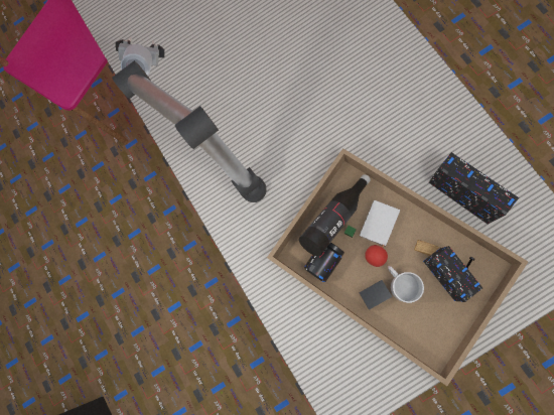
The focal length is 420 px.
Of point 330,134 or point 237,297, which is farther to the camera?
point 237,297

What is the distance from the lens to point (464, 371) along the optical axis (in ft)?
5.726

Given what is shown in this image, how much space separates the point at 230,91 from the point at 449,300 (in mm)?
971

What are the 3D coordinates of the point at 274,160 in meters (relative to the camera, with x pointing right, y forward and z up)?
(-0.008, 1.380, 0.152)

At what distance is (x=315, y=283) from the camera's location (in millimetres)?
1276

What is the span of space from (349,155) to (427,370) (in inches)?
25.14

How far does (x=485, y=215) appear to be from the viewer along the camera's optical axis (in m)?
1.177

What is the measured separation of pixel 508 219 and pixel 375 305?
46.7 centimetres

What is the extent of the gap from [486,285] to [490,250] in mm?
102

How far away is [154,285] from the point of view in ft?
6.756

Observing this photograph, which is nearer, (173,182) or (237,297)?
(237,297)

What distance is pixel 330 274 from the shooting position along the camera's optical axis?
123.1 cm

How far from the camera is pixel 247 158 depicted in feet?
4.586

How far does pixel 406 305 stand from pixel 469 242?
0.865 feet

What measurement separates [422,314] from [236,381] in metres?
1.041

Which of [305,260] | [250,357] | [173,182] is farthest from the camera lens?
[173,182]

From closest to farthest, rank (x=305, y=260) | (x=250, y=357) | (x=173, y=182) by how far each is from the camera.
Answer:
(x=305, y=260)
(x=250, y=357)
(x=173, y=182)

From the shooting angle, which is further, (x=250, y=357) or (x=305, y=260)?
(x=250, y=357)

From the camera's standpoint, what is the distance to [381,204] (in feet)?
4.151

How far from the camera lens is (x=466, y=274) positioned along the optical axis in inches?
44.13

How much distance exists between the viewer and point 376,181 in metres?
1.305

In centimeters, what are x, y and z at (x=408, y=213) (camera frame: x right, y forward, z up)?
(39.8, 126.9, -1.7)

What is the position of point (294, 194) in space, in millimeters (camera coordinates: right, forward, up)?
(56, 1346, 40)
